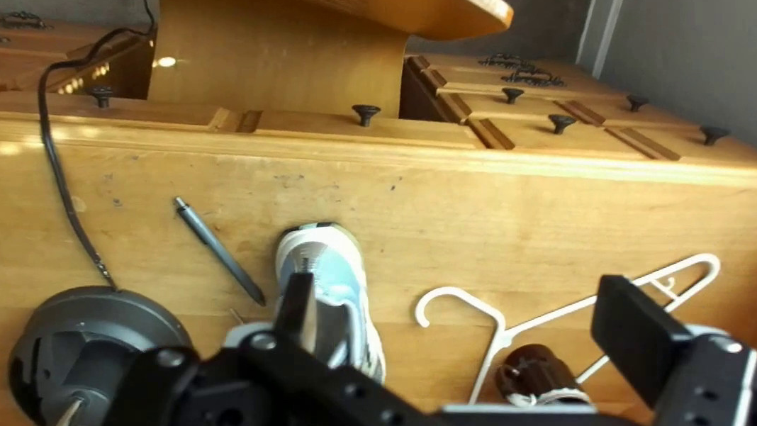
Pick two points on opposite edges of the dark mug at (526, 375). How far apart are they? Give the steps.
Physical size ≈ 8.4 cm
Edge pixels: (492, 376), (573, 374)
Apparent size = sqrt((573 - 492)^2 + (376 - 374)^2) = 81 px
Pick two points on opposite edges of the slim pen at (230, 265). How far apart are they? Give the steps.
Physical size ≈ 14.1 cm
Edge pixels: (174, 198), (264, 305)
Apparent size = sqrt((264 - 174)^2 + (305 - 198)^2) = 140 px
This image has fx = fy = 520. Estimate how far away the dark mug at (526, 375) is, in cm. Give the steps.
Depth = focal length * physical size / apparent size = 520 * 8.4 / 81 = 53.9 cm
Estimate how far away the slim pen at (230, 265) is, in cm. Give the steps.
Depth = focal length * physical size / apparent size = 520 * 14.1 / 140 = 52.4 cm
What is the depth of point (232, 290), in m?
0.533
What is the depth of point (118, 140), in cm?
45.5
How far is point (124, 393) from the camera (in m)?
0.097
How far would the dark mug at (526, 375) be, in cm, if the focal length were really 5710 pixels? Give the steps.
Depth = focal length * physical size / apparent size = 5710 * 8.4 / 81 = 592.1 cm
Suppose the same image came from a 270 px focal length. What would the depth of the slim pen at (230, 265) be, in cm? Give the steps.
Depth = focal length * physical size / apparent size = 270 * 14.1 / 140 = 27.2 cm
